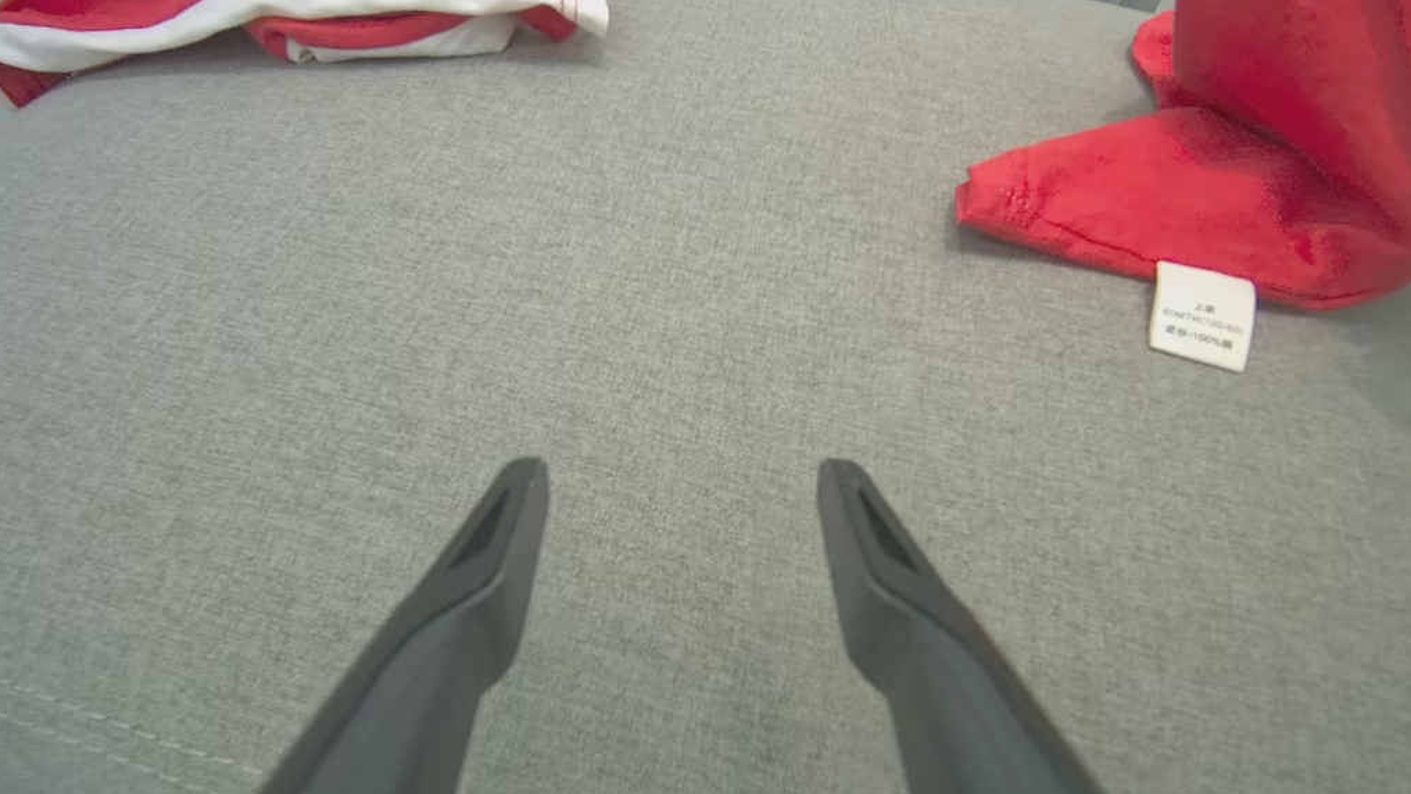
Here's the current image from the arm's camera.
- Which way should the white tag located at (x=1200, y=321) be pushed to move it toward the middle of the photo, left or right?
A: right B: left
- B
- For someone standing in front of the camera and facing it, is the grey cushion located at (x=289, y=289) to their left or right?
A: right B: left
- A
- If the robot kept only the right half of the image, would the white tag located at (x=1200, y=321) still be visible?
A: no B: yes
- B
